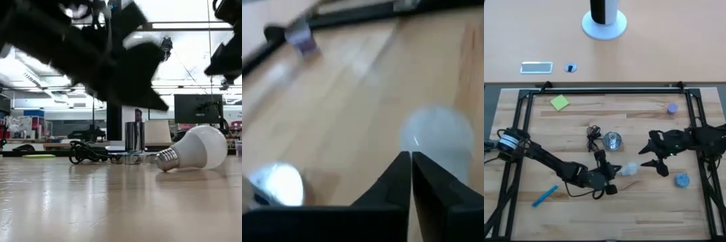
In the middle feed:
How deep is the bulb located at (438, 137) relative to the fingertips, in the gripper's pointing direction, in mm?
45 mm
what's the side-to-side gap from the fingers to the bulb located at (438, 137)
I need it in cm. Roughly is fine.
Right: 2 cm
